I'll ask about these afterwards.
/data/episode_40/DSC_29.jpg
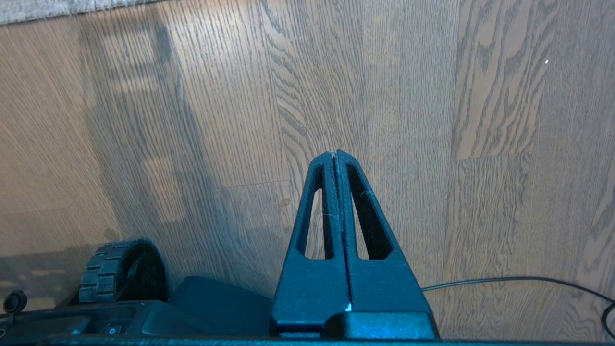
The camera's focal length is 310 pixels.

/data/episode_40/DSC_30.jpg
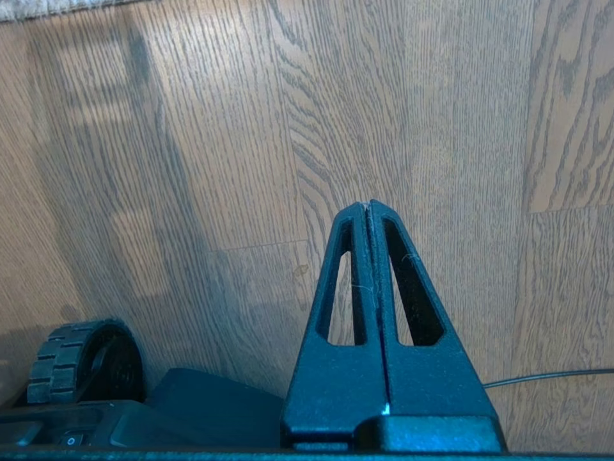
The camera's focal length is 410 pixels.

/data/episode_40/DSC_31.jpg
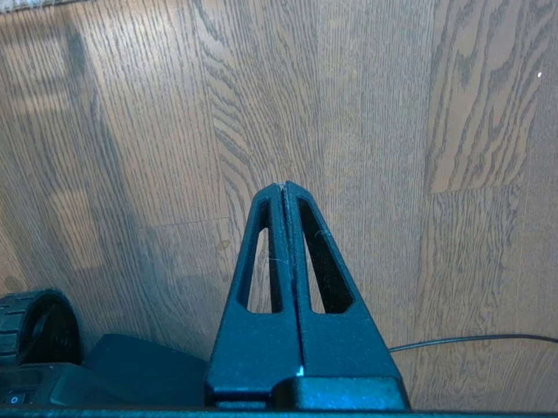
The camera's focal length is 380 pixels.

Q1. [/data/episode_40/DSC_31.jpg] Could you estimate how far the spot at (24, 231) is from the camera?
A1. approx. 485 mm

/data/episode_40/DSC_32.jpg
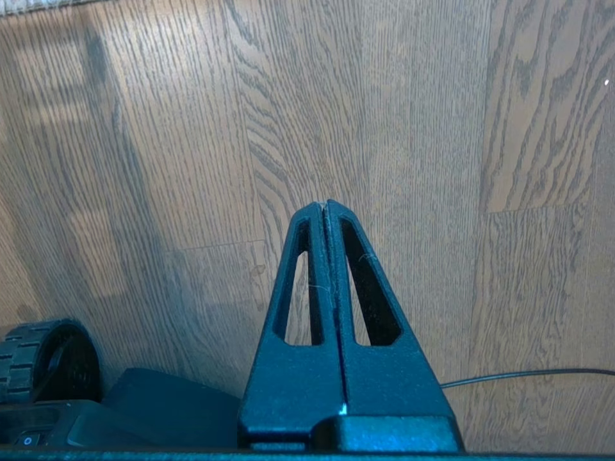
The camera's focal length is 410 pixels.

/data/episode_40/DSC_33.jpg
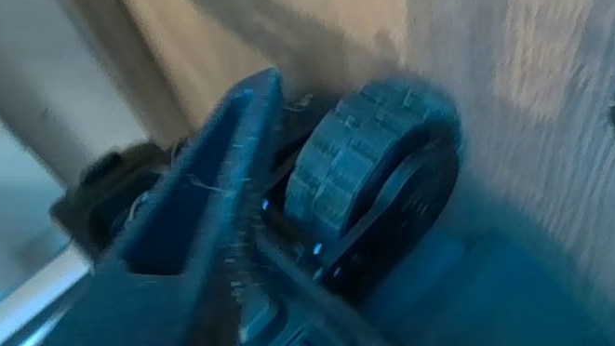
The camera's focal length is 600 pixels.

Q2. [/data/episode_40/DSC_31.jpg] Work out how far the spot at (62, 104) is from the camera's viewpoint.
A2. approx. 422 mm

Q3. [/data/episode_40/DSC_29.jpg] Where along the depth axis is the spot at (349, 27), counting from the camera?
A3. approx. 402 mm

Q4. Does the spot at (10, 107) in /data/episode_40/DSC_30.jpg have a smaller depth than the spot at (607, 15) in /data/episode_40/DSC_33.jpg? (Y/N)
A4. N

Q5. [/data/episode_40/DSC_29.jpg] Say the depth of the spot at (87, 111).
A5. approx. 454 mm

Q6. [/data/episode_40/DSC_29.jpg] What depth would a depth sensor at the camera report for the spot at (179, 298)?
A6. approx. 478 mm

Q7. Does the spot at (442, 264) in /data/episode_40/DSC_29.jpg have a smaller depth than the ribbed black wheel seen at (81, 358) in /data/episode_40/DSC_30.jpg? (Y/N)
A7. N

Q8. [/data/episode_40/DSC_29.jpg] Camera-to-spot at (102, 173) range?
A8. approx. 496 mm

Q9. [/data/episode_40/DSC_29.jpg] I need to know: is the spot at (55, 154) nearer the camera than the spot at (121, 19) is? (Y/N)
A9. N

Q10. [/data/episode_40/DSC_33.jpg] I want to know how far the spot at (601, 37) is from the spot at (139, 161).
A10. approx. 306 mm

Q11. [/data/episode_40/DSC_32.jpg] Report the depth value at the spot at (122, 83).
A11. approx. 419 mm

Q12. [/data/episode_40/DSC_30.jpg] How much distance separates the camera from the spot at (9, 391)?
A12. approx. 628 mm

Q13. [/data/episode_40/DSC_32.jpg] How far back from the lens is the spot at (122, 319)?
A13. approx. 536 mm

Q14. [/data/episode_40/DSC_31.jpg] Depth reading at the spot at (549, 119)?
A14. approx. 467 mm

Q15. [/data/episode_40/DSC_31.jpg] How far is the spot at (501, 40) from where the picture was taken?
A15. approx. 426 mm

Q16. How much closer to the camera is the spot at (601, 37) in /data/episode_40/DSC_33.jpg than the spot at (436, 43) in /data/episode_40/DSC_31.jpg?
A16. 140 mm

